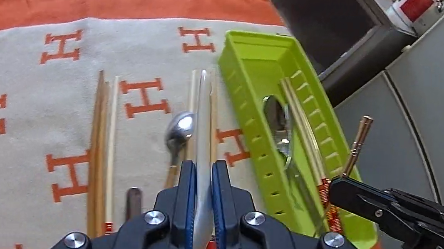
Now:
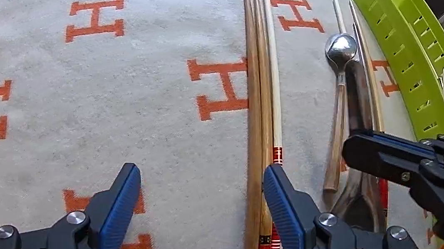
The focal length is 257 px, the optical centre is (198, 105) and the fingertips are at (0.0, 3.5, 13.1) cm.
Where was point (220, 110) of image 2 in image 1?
[67, 194]
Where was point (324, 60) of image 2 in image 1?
[162, 142]
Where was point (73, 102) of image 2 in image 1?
out of view
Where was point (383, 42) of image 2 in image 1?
[239, 111]
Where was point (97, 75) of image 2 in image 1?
out of view
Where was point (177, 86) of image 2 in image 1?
[38, 176]
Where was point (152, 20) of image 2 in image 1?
[24, 119]
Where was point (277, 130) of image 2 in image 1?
[108, 209]
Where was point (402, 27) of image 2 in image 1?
[250, 100]
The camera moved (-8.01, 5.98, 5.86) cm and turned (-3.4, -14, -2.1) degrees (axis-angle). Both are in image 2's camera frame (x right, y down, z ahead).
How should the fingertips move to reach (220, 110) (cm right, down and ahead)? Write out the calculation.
In image 1: (67, 194)
Lens distortion: too large to triangulate
Estimated depth ≈ 16.1 cm
Right of the camera = (x - centre x) · depth / focal length = (220 - 198) · 16.1 / 257 = 1.4 cm
Down from the camera = (y - centre y) · depth / focal length = (110 - 105) · 16.1 / 257 = 0.3 cm
Offset = (right, down, depth) - fingertips = (1.4, 0.3, 16.1) - (0.0, 3.5, 13.1) = (1.4, -3.2, 3.0) cm
Between the fingers? no
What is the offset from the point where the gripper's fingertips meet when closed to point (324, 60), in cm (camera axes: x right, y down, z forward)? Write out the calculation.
In image 1: (162, 142)
Lens distortion: too large to triangulate
Estimated depth ≈ 19.4 cm
Right of the camera ≈ 10.5 cm
Down from the camera ≈ -3.8 cm
Offset = (right, down, depth) - fingertips = (10.5, -3.8, 19.4) - (0.0, 3.5, 13.1) = (10.5, -7.3, 6.3) cm
Between the fingers? no
